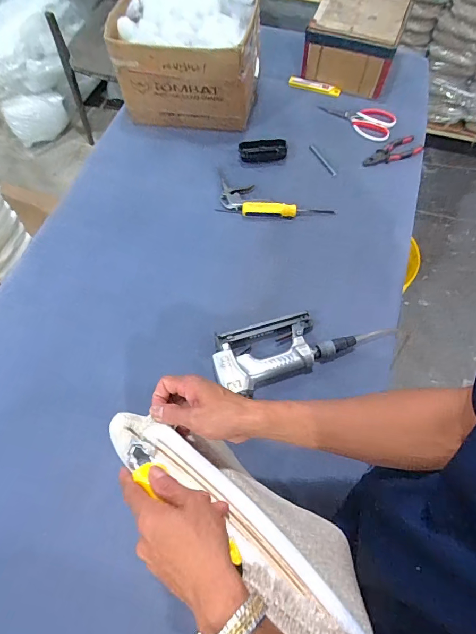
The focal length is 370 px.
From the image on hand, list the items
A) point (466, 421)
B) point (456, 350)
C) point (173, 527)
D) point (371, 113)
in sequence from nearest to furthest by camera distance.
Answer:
point (173, 527) < point (466, 421) < point (371, 113) < point (456, 350)

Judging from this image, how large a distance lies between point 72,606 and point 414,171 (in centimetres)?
103.5

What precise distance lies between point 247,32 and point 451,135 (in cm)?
129.9

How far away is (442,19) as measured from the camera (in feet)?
4.320

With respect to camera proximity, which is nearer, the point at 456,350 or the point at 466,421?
the point at 466,421

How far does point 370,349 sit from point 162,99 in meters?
0.722

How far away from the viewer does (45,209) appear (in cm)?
170.4

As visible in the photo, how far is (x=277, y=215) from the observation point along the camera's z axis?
2.577 feet

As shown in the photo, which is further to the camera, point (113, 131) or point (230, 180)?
point (113, 131)

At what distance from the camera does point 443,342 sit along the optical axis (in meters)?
1.444

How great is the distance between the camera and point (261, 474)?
589mm

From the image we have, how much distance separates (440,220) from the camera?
1.652 metres

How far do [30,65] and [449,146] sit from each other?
81.36 inches

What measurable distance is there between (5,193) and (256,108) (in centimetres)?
129.9

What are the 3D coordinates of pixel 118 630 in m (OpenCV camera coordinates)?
(-0.169, 0.444, 0.524)

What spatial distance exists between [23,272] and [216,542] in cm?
70.9

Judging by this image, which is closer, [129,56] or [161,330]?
[161,330]

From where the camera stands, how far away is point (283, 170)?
840 millimetres

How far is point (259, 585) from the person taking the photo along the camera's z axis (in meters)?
0.345

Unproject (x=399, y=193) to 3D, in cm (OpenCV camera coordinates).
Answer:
(36.1, -27.6, 82.6)

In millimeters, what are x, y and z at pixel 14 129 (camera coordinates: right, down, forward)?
(-1131, -948, 1874)

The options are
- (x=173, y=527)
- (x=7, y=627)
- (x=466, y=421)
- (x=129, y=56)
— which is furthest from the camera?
(x=129, y=56)

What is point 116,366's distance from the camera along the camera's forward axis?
0.683m
